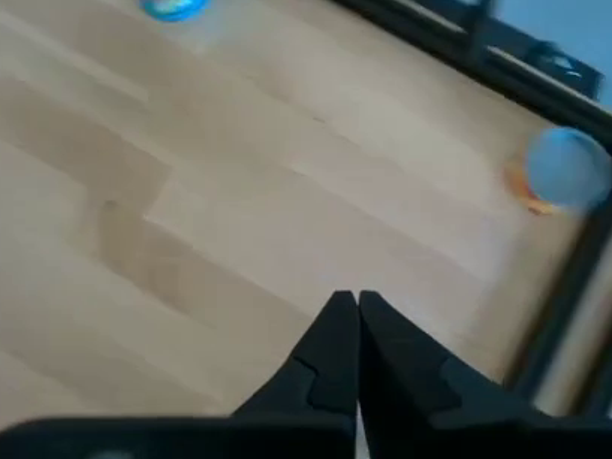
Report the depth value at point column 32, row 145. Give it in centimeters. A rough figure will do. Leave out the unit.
40
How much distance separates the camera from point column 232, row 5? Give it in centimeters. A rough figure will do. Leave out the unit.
42
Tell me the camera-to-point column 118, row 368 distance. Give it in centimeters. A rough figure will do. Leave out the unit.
38
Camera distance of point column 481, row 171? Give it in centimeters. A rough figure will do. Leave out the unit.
40
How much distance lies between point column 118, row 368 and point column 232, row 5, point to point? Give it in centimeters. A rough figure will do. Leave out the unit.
32
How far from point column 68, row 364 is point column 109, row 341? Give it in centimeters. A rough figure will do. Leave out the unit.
4
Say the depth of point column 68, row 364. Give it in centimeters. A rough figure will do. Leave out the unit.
38
